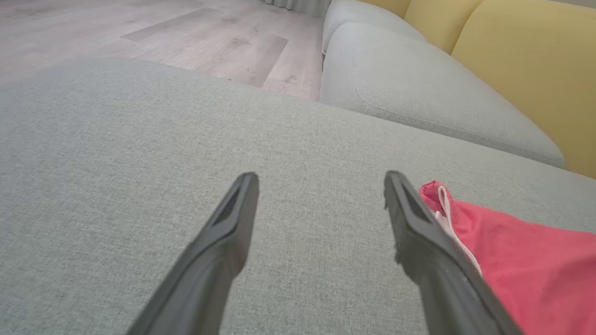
### Estimate the camera's range to the spot at pixel (348, 160).
A. 20.9 cm
B. 34.3 cm
B.

### Please verify whether the lens is less than 40 cm from the spot at pixel (60, 186).
A. No
B. Yes
B.

### Please report how much more distance separates the camera from the spot at pixel (465, 214) than from the spot at pixel (435, 273).
A. 19.5 cm
B. 9.0 cm
A.

### So is the spot at pixel (592, 322) further from the camera than 10 cm, would you say?
A. Yes
B. No
A.

### Given the spot at pixel (212, 329) and the spot at pixel (541, 248), return the one closer to the camera.
A. the spot at pixel (212, 329)
B. the spot at pixel (541, 248)
A.

### How far from the spot at pixel (541, 248) is the spot at pixel (212, 329)?
A. 16.3 cm
B. 28.6 cm
B.

### What is the Euclidean distance between the spot at pixel (465, 214) and the spot at pixel (60, 186)?
A. 91.2 cm
B. 54.1 cm
C. 32.1 cm
D. 153.7 cm
C.

